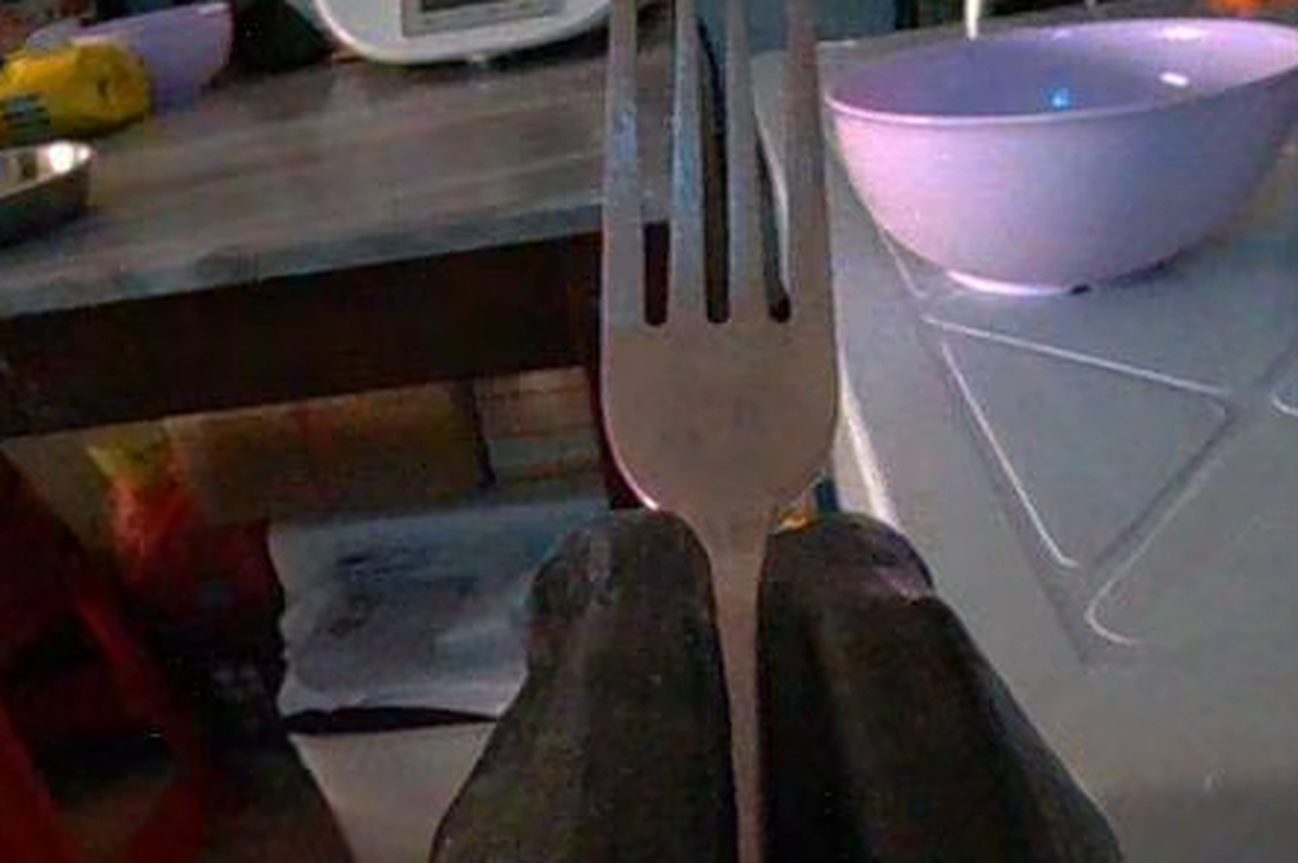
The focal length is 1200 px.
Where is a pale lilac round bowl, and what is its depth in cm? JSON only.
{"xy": [1073, 139], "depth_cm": 30.8}
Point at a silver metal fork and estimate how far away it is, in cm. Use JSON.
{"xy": [723, 418], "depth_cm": 11.0}
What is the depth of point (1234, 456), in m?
0.27
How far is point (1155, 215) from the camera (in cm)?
32.8
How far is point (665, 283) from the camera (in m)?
0.13
